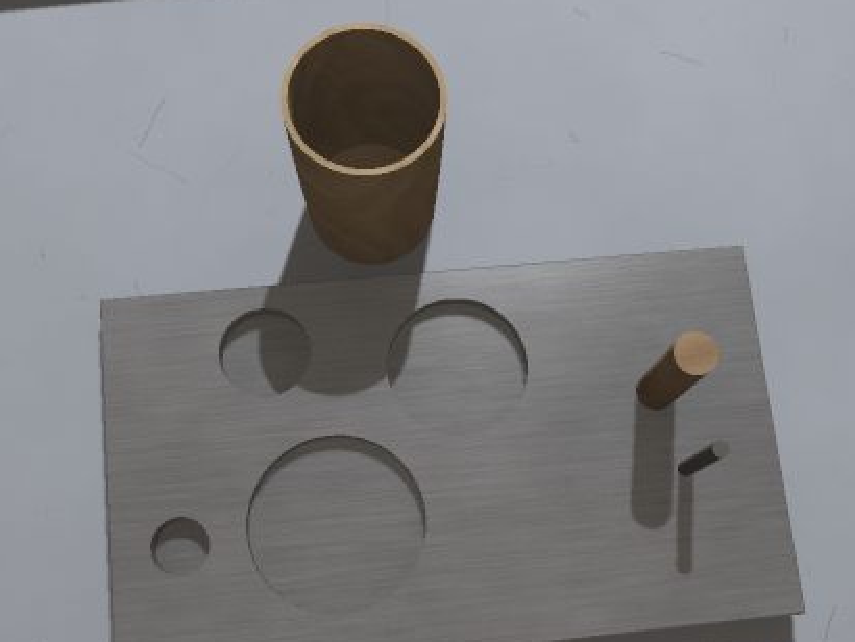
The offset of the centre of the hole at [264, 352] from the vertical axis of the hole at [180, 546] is 5.9 centimeters.
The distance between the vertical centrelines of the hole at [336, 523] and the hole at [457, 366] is 5.6 centimeters.
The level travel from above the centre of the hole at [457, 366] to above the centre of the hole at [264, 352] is 5.5 centimeters.
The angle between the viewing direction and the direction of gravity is 16°.
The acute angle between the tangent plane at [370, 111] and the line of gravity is 1°.
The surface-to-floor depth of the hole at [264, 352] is 0.7 centimeters.
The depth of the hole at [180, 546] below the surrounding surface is 0.7 centimeters.
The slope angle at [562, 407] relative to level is 0°.
